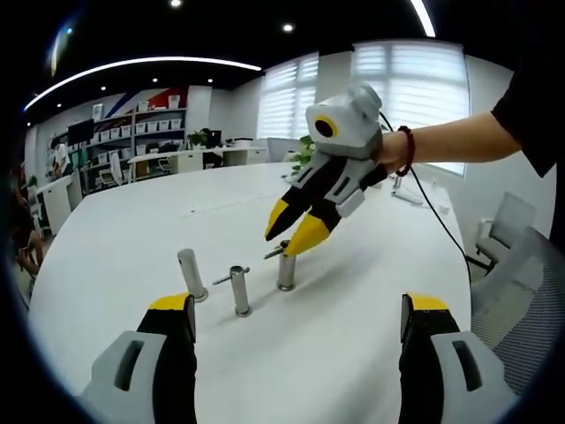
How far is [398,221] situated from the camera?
1.575 feet

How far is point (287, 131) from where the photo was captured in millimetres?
3656

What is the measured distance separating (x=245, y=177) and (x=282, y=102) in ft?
11.889

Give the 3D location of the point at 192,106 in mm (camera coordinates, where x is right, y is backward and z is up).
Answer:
(-2974, -4198, 3152)

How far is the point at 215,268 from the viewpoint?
0.248 metres

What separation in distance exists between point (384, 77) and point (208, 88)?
16.235ft

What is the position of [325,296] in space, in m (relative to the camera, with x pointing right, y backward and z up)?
(0.040, -0.220, -0.105)

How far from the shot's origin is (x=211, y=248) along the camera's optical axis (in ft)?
0.964

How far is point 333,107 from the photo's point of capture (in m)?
0.157

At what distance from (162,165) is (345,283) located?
14.928 ft

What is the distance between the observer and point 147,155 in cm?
277.5

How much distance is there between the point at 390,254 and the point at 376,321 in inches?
6.68

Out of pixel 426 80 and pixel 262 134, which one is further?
pixel 262 134

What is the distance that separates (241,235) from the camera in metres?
0.345

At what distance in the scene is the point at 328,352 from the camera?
0.145 metres

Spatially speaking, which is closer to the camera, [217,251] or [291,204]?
[291,204]

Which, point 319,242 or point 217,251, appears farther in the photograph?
point 217,251
